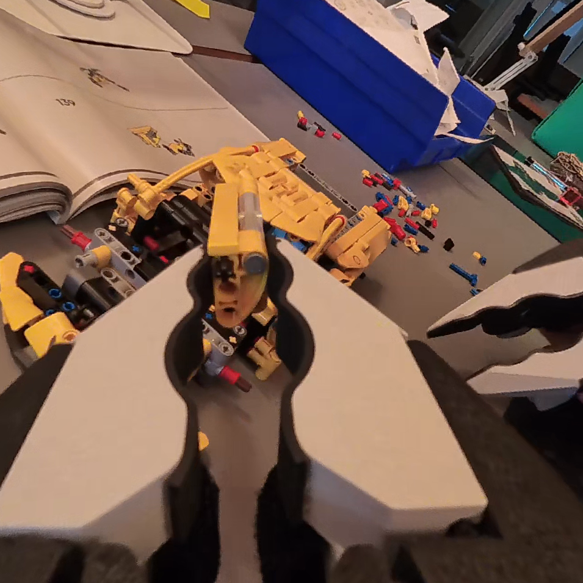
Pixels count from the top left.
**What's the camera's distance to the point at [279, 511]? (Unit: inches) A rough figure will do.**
Approximately 8 in

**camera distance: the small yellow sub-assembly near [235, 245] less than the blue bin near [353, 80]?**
Yes

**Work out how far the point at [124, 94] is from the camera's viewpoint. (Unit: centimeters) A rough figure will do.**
Approximately 38 cm

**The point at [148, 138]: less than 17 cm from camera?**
No

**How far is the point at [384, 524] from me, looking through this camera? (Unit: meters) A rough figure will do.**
Approximately 0.07 m

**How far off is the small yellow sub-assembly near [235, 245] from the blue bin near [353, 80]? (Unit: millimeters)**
Approximately 507 mm

